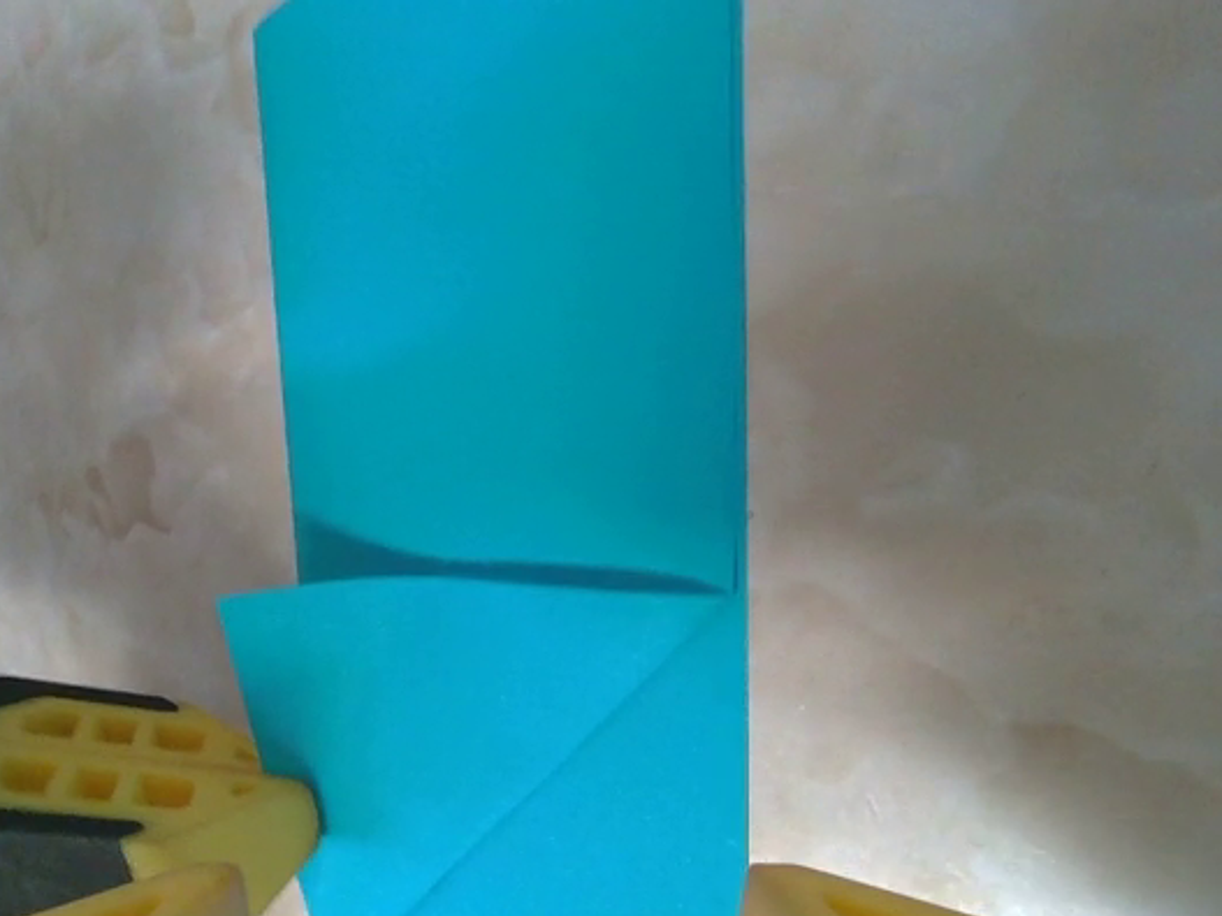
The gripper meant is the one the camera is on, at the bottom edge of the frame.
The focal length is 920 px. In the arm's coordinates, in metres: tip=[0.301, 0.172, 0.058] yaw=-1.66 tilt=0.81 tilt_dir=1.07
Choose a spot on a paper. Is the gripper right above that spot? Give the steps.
Paper: pixel (497, 671)
Going straight down, the gripper lands at: (732, 779)
Offset right in the picture: about -0.044 m
Offset up in the picture: about 0.007 m
Picture right, in the arm's axes = (cos(yaw), sin(yaw)) = (cos(-1.66), sin(-1.66)) = (-0.089, -0.996)
Picture up, in the arm's axes = (-sin(yaw), cos(yaw)) = (0.996, -0.089)
Move = offset right * picture right + offset up * picture up = -0.044 * (-0.089, -0.996) + 0.007 * (0.996, -0.089) = (0.011, 0.043) m
Goal = tip + move = (0.301, 0.172) + (0.011, 0.043) = (0.312, 0.215) m
Length of the move = sqrt(0.011^2 + 0.043^2) = 0.044 m
Lined up (within 0.02 m)? 0.044 >= 0.02, so no
